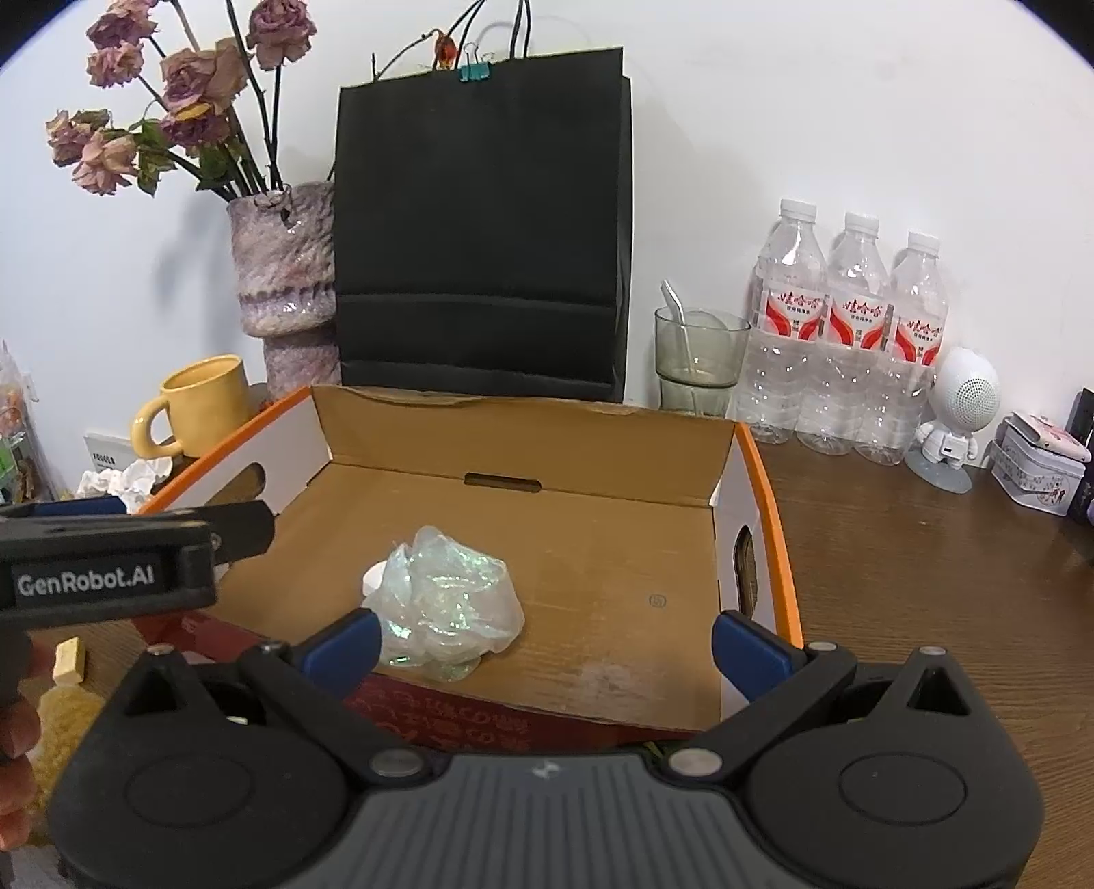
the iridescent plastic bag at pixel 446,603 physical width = 6.6cm
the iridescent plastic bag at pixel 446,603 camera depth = 21.2cm
